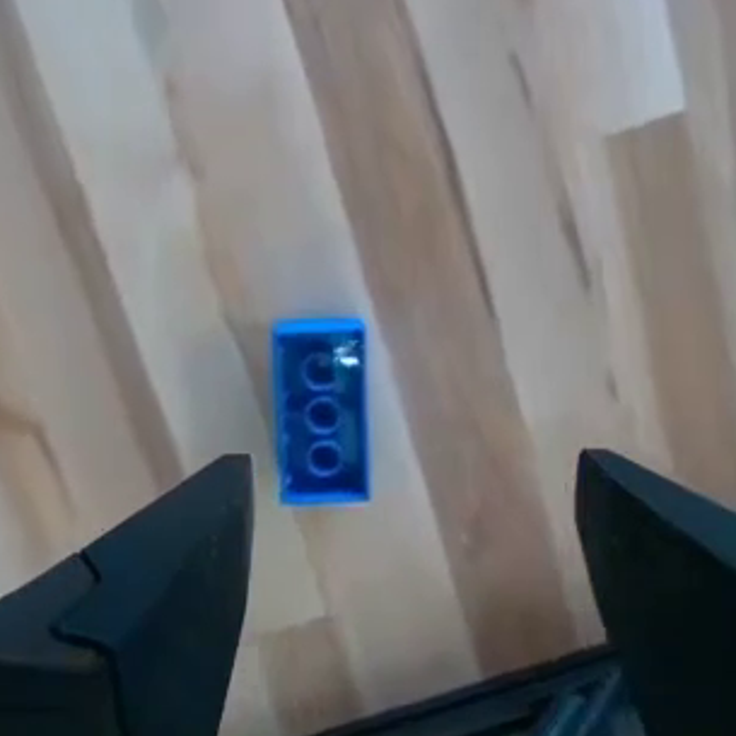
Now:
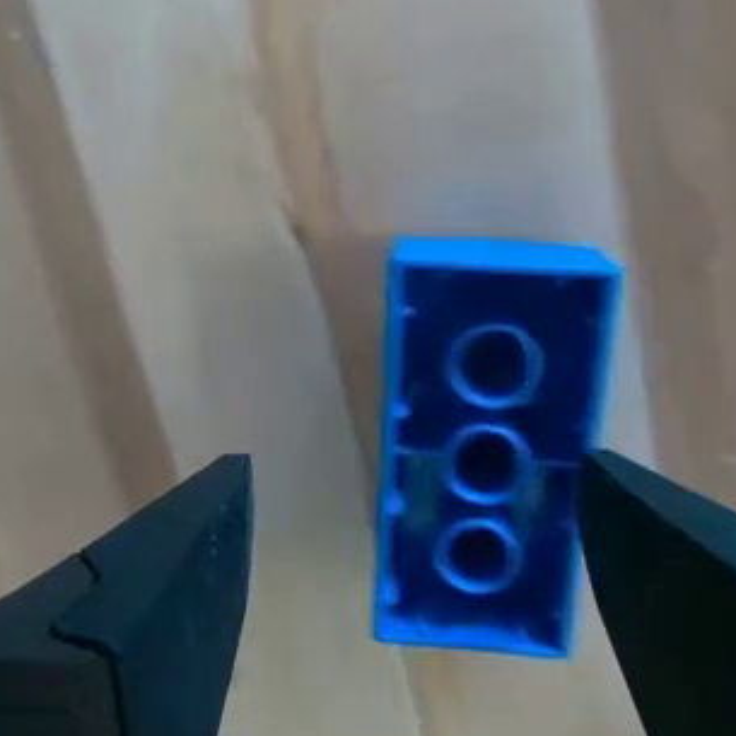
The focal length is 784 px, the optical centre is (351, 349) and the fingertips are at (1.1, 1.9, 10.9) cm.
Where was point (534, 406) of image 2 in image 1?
[340, 387]
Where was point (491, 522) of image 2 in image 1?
[329, 442]
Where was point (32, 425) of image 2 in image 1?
[97, 434]
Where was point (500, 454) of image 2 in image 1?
[329, 410]
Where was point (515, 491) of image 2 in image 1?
[338, 426]
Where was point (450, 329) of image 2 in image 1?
[300, 357]
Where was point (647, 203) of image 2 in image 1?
[380, 296]
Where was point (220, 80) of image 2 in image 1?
[188, 259]
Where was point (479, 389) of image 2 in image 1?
[315, 382]
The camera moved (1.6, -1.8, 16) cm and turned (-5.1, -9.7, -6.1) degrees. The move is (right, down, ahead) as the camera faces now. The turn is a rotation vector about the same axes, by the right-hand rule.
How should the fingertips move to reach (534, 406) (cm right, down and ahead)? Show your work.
Same point in image 1: (340, 387)
Lens distortion: small
With the camera's turn undone = (340, 387) rotated by (5.1, 9.7, 6.1) degrees = (473, 323)
Parallax in y = 323 - 406 = -83 px
Pixels from centre = 323 - 349 = -26 px
Depth = (focal length * move down - pixels from centre * move ahead) / parallax = (784 * (-1.8) - (-26) * 16) / (-83) = (-1411.2 - (-416)) / (-83) = -995.2 / (-83) = 12.0 cm
Right of the camera = (x - centre x) * depth / focal length = (534 - 351) * 12.0 / 784 = 2.8 cm
Down from the camera = (y - centre y) * depth / focal length = (406 - 349) * 12.0 / 784 = 0.9 cm
Offset = (right, down, depth) - fingertips = (2.8, 0.9, 12.0) - (1.1, 1.9, 10.9) = (1.7, -1.0, 1.1) cm
If I closed now, would that point be between the fingertips? maybe
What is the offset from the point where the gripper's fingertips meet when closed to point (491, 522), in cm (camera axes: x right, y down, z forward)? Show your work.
Same point in image 1: (329, 442)
Lens distortion: small
With the camera's turn undone = (329, 442) rotated by (5.1, 9.7, 6.1) degrees = (456, 376)
Parallax in y = 376 - 522 = -146 px
Pixels from centre = 376 - 349 = 27 px
Depth = (focal length * move down - pixels from centre * move ahead) / parallax = (784 * (-1.8) - 27 * 16) / (-146) = (-1411.2 - 432) / (-146) = -1843.2 / (-146) = 12.6 cm
Right of the camera = (x - centre x) * depth / focal length = (491 - 351) * 12.6 / 784 = 2.2 cm
Down from the camera = (y - centre y) * depth / focal length = (522 - 349) * 12.6 / 784 = 2.8 cm
Offset = (right, down, depth) - fingertips = (2.2, 2.8, 12.6) - (1.1, 1.9, 10.9) = (1.1, 0.9, 1.7) cm
If I closed now, would that point be between the fingertips? maybe
